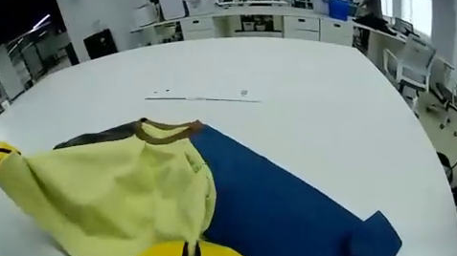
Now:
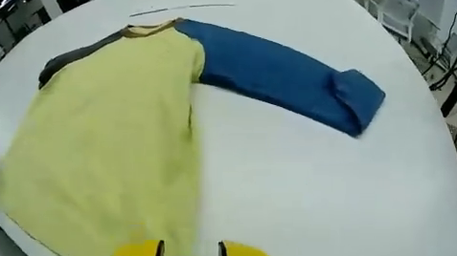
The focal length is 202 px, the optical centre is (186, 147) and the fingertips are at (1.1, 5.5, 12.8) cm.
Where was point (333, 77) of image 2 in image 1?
[352, 236]
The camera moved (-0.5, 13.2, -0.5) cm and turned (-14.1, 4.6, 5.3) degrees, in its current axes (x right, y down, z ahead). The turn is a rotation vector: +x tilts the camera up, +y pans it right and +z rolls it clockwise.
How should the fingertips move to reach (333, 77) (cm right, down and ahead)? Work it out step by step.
Match in image 1: (352, 236)
Lens distortion: too large to triangulate
Estimated depth ≈ 19.8 cm
Right of the camera ≈ 19.0 cm
Down from the camera ≈ -9.0 cm
Offset = (right, down, depth) - fingertips = (19.0, -9.0, 19.8) - (1.1, 5.5, 12.8) = (17.9, -14.5, 7.0) cm
Between the fingers? no
